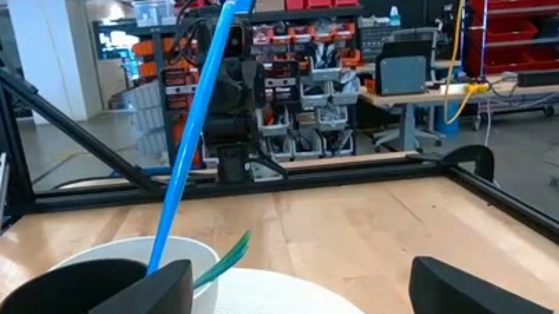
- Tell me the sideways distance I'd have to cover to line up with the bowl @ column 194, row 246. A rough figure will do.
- Left by 3 in
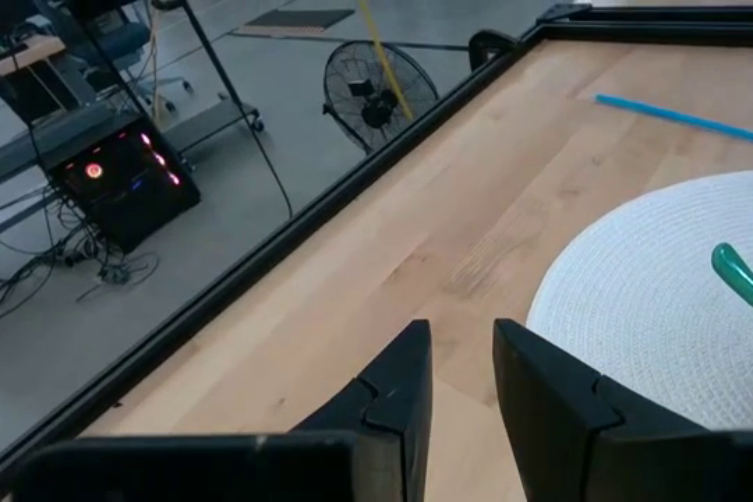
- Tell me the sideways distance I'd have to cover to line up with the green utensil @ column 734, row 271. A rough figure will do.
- Right by 5 in
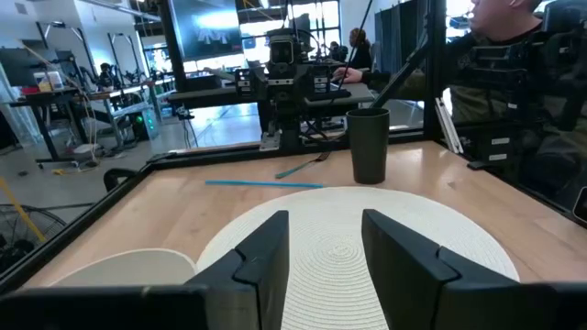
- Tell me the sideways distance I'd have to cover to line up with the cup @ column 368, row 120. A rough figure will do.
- Right by 4 in
